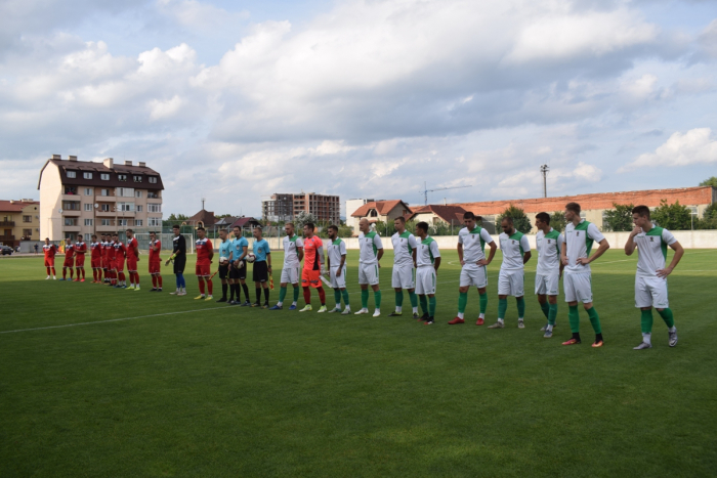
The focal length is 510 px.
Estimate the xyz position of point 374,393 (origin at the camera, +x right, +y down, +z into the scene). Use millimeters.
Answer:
(179, 1747, 5738)

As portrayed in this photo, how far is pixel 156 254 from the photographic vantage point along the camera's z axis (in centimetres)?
1772

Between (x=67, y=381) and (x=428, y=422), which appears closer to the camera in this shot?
(x=428, y=422)

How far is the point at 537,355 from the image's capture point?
7410mm

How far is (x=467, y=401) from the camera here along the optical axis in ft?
17.6

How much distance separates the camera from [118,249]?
20.2 meters

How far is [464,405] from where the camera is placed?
5258 millimetres

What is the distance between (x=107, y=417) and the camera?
16.9ft

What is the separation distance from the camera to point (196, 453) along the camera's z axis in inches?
167

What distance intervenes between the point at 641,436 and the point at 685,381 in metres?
2.09

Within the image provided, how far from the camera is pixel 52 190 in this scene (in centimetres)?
7938

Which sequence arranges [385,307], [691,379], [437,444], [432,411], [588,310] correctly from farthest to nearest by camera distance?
[385,307] → [588,310] → [691,379] → [432,411] → [437,444]

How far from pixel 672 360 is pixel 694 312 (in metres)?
5.04

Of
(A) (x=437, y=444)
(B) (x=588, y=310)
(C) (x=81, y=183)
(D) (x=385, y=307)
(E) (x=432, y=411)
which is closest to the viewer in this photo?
(A) (x=437, y=444)

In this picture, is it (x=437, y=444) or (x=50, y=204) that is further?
(x=50, y=204)

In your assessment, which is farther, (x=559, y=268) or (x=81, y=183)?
(x=81, y=183)

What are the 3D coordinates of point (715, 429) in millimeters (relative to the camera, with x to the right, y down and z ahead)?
(3184, 1699, 4531)

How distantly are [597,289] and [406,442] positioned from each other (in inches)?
529

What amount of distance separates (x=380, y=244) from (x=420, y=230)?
1.01 m

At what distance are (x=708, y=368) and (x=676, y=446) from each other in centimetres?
298

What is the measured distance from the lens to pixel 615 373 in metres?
6.39

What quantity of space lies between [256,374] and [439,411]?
8.77 feet

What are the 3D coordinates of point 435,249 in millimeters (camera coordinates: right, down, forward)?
(1594, 211, 10469)
